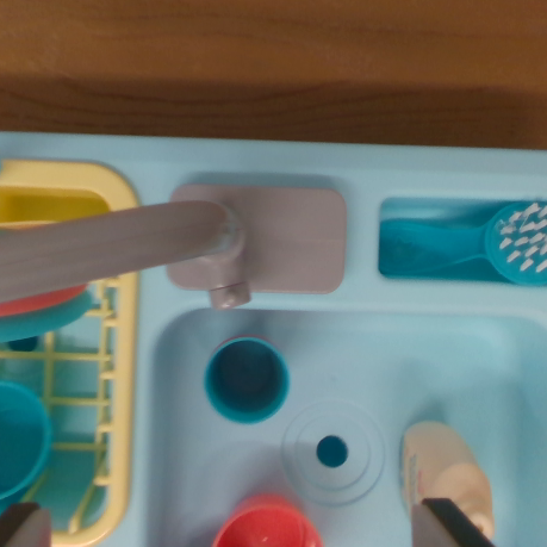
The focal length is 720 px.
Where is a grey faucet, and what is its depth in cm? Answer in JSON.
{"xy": [24, 261], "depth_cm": 18.7}
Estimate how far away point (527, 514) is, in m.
0.389
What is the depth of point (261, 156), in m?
0.350
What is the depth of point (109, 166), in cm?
35.4
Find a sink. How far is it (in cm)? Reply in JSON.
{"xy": [371, 333], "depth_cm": 41.2}
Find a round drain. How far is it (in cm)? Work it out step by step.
Location: (331, 451)
Opposite edges: (283, 453), (385, 453)
Span in the image = 385 - 283 = 102 px
Physical span ≈ 5.8 cm
Depth = focal length · physical span / span in the image = 720 · 5.8 / 102 = 40.9 cm
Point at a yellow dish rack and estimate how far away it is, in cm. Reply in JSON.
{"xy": [116, 367], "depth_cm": 34.4}
